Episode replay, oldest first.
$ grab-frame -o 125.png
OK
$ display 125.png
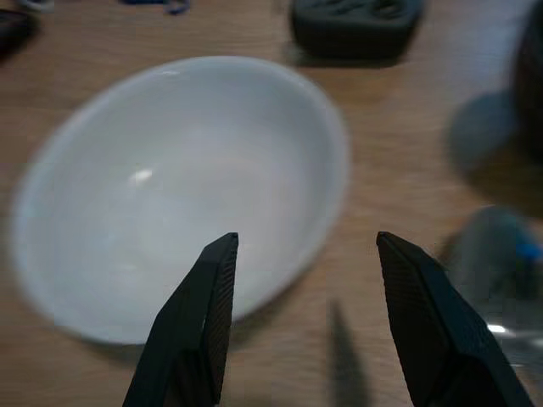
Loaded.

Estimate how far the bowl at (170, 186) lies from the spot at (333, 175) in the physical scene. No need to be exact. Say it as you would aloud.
eleven centimetres
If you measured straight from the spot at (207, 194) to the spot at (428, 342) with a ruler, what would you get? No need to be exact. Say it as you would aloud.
fifteen centimetres
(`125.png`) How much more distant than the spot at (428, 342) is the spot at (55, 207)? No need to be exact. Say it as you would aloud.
ten centimetres
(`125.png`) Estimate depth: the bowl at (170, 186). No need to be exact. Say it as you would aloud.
twenty-one centimetres
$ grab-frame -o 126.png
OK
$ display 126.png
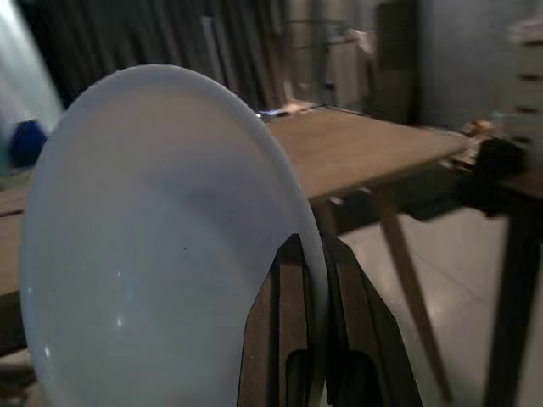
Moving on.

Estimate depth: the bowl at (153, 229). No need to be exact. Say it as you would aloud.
fifteen centimetres
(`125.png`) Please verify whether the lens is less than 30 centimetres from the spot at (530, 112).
yes
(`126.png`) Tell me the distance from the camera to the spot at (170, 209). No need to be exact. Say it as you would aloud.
fourteen centimetres
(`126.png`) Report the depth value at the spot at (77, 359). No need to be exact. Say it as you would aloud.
fourteen centimetres
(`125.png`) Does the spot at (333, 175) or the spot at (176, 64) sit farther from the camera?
the spot at (176, 64)
